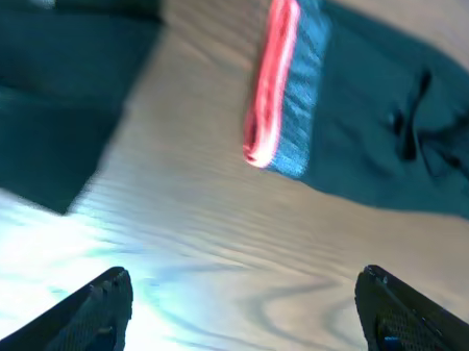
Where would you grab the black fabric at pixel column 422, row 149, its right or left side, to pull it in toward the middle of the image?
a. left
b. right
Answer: a.
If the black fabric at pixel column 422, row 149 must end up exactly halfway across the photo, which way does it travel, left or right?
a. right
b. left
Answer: b.
